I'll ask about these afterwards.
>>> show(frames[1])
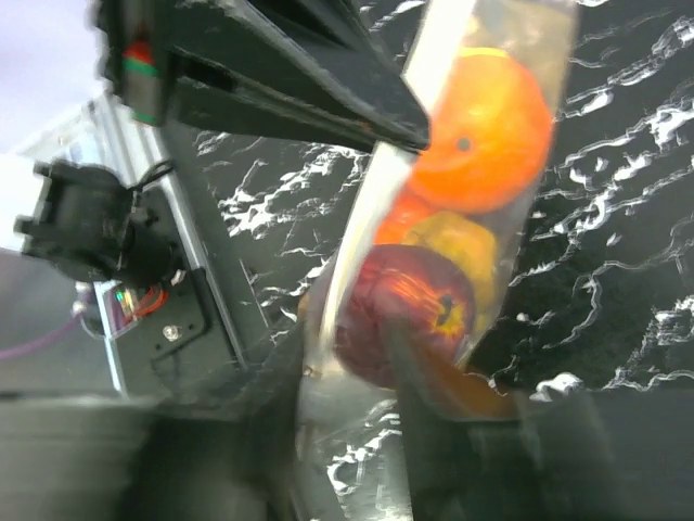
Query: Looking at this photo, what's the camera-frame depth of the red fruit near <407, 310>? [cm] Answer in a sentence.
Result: The depth is 16.0 cm.
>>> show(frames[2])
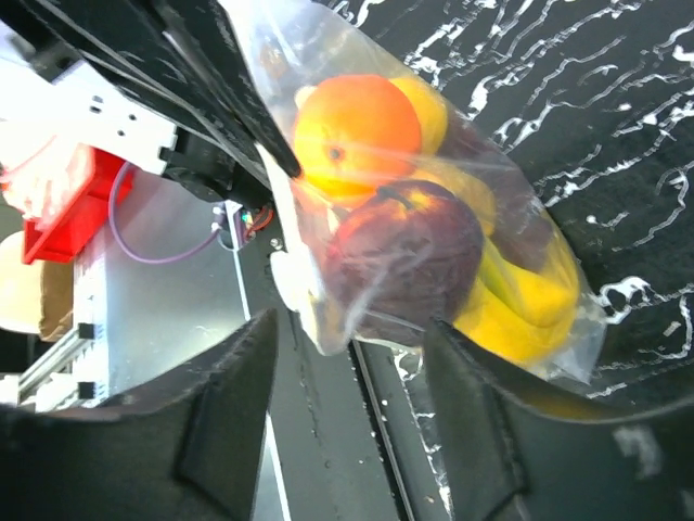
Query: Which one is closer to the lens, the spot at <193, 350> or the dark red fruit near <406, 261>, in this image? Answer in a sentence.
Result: That would be the dark red fruit near <406, 261>.
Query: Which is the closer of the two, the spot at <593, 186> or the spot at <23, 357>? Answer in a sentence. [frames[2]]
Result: It's the spot at <593, 186>.
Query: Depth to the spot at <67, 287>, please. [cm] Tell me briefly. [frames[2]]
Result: 115.4 cm, roughly.
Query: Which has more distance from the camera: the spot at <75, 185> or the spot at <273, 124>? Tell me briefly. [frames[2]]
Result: The spot at <75, 185>, I'd say.
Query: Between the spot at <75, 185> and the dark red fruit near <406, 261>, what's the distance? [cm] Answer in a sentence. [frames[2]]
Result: That's roughly 78.3 cm.
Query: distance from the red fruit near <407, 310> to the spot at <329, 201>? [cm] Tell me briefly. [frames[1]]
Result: Looks like 28.4 cm.
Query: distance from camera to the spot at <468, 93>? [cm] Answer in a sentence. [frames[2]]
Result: It's roughly 40.4 cm from the lens.
